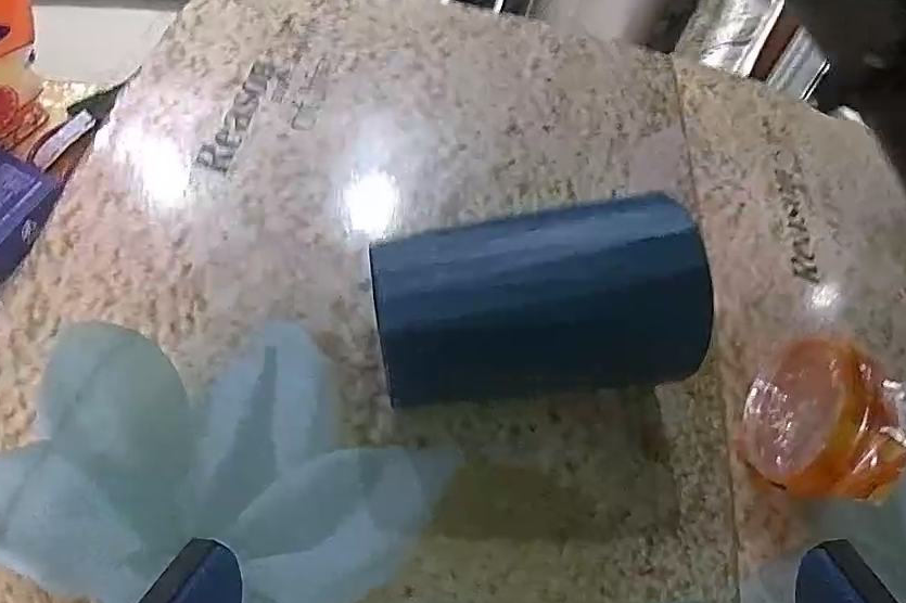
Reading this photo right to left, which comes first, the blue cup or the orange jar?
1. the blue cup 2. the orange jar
2.
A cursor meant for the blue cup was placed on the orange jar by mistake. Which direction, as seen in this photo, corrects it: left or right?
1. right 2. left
2.
